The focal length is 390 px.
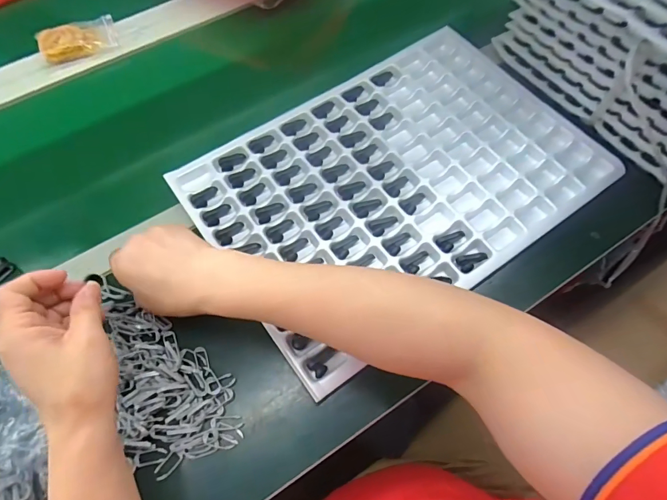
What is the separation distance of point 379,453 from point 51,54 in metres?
0.77

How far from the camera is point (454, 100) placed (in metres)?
0.57

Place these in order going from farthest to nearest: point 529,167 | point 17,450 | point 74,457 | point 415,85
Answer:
1. point 415,85
2. point 529,167
3. point 17,450
4. point 74,457

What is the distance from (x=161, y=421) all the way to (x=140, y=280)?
142 millimetres

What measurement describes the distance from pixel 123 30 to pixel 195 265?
1.619 feet

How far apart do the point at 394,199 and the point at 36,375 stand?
389 mm

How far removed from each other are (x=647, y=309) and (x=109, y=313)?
1.01 metres

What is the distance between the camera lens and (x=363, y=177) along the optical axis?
1.630 feet

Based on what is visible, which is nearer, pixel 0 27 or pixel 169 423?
pixel 169 423

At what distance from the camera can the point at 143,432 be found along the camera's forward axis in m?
0.35

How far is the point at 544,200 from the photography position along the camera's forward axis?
48.9 centimetres

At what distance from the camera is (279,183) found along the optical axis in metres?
0.49

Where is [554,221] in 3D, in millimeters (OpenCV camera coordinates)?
(262, -32, 484)

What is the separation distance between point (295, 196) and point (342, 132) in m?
0.12

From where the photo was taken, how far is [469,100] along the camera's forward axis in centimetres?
55.8

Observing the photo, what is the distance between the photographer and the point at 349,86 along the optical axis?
1.856 feet

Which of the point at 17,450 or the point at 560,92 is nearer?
the point at 17,450

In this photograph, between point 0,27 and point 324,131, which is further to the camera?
point 0,27

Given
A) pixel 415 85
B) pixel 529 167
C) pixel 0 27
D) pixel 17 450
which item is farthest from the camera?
pixel 0 27

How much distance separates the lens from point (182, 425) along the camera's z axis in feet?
1.18

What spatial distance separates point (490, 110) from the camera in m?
0.55

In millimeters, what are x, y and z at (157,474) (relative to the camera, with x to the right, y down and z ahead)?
(-166, 211, 341)

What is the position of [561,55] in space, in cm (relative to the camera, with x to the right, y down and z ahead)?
(29.1, -24.8, 53.7)
